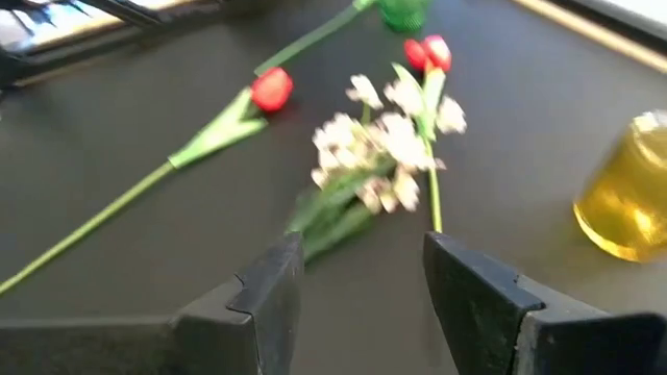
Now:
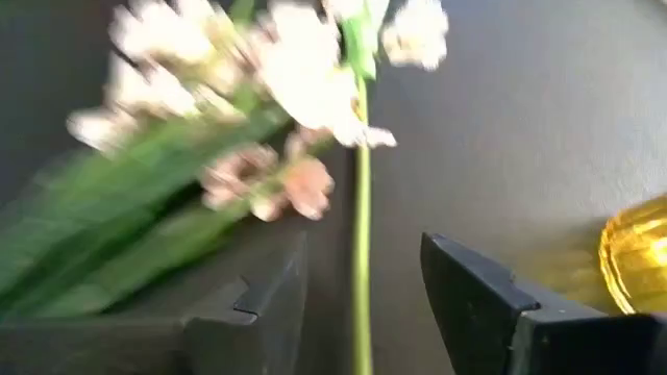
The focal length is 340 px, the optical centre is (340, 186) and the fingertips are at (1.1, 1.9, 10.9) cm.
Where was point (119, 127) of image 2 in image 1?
[325, 176]
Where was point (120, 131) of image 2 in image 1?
[325, 178]
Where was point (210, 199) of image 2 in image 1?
[363, 203]
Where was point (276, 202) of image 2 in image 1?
[393, 202]
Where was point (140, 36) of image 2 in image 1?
[324, 138]
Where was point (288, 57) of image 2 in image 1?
[393, 136]
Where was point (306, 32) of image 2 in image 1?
[397, 124]
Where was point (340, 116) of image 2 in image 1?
[418, 156]
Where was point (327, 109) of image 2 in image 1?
[412, 153]
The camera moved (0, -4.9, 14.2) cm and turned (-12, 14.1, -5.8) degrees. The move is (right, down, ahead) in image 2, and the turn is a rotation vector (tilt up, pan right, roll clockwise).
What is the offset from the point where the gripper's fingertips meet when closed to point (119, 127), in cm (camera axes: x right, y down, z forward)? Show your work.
In image 1: (325, 176)
Lens distortion: small
Corrected for the turn = (325, 176) rotated by (12, -14.1, 5.8) degrees = (242, 95)
Shift in x = 242 − 119 = 123 px
Pixels from centre = 242 − 340 = -98 px
Depth = (focal length × move right − pixels from centre × move ahead) / shift = (340 × 0 − (-98) × 14.2) / 123 = (0 − (-1391.6)) / 123 = 1391.6 / 123 = 11.3 cm
Right of the camera ≈ -7.5 cm
Down from the camera ≈ -2.0 cm
Offset = (right, down, depth) − fingertips = (-7.5, -2.0, 11.3) − (1.1, 1.9, 10.9) = (-8.6, -3.9, 0.4) cm
Between the fingers? no
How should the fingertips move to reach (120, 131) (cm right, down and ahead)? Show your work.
In image 1: (325, 178)
Lens distortion: small
Corrected for the turn = (325, 178) rotated by (12, -14.1, 5.8) degrees = (241, 97)
Shift in x = 241 − 120 = 121 px
Pixels from centre = 241 − 340 = -99 px
Depth = (focal length × move right − pixels from centre × move ahead) / shift = (340 × 0 − (-99) × 14.2) / 121 = (0 − (-1405.8)) / 121 = 1405.8 / 121 = 11.6 cm
Right of the camera = (x − centre x) × depth / focal length = (120 − 340) × 11.6 / 340 = -7.5 cm
Down from the camera = (y − centre y) × depth / focal length = (131 − 186) × 11.6 / 340 = -1.9 cm
Offset = (right, down, depth) − fingertips = (-7.5, -1.9, 11.6) − (1.1, 1.9, 10.9) = (-8.6, -3.8, 0.7) cm
Between the fingers? no
